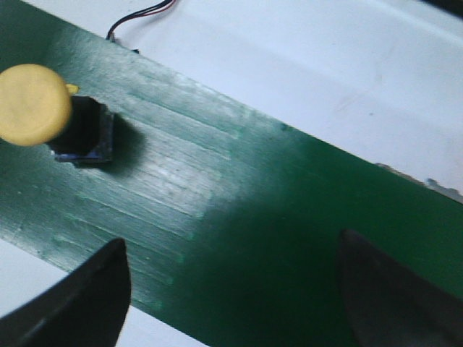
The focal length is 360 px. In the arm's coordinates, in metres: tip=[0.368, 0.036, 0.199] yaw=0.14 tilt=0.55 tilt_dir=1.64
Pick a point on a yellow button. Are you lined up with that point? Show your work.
Yellow button: pixel (36, 108)
Spot straight below the gripper: (230, 249)
Gap right in the image ≈ -0.084 m
Gap up in the image ≈ 0.065 m
Image right, in the arm's axes = (cos(yaw), sin(yaw)) = (cos(0.14), sin(0.14)) = (0.990, 0.140)
Image up, in the arm's axes = (-sin(yaw), cos(yaw)) = (-0.140, 0.990)
Move = gap right * image right + gap up * image up = -0.084 * (0.990, 0.140) + 0.065 * (-0.140, 0.990) = (-0.092, 0.053) m
Goal = tip + move = (0.368, 0.036) + (-0.092, 0.053) = (0.276, 0.089) m
Length of the move = sqrt((-0.092)^2 + 0.053^2) = 0.106 m
Lined up (within 0.02 m)? 0.106 >= 0.02, so no
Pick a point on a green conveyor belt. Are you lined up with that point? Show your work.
Green conveyor belt: pixel (230, 204)
Spot straight below the gripper: (230, 249)
Gap right in the image ≈ 0.000 m
Gap up in the image ≈ 0.028 m
Image right, in the arm's axes = (cos(yaw), sin(yaw)) = (cos(0.14), sin(0.14)) = (0.990, 0.140)
Image up, in the arm's axes = (-sin(yaw), cos(yaw)) = (-0.140, 0.990)
Move = gap right * image right + gap up * image up = 0.000 * (0.990, 0.140) + 0.028 * (-0.140, 0.990) = (-0.004, 0.028) m
Goal = tip + move = (0.368, 0.036) + (-0.004, 0.028) = (0.364, 0.064) m
Length of the move = sqrt((-0.004)^2 + 0.028^2) = 0.028 m
Lined up (within 0.02 m)? 0.028 >= 0.02, so no
